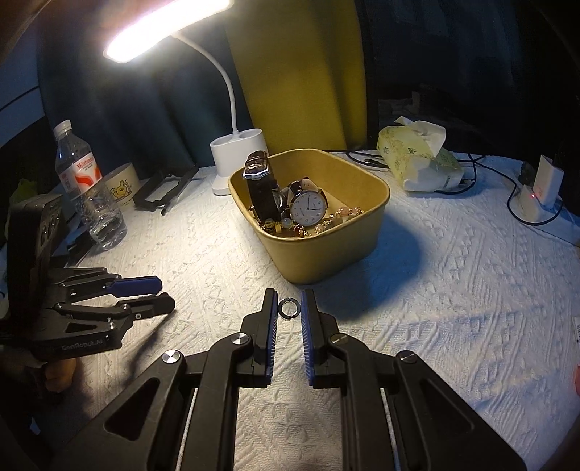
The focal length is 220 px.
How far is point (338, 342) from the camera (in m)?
0.076
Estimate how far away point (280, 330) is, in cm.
15.1
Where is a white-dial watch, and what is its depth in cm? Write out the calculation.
Pixel: (307, 200)
Opposite edges: (289, 206), (326, 197)
Span in pixels = √((326 - 289)² + (206 - 197)²) = 38 px
Physical span ≈ 3.8 cm
Depth = focal length · physical span / span in pixels = 220 · 3.8 / 38 = 22.0 cm
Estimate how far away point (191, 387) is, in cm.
6.1
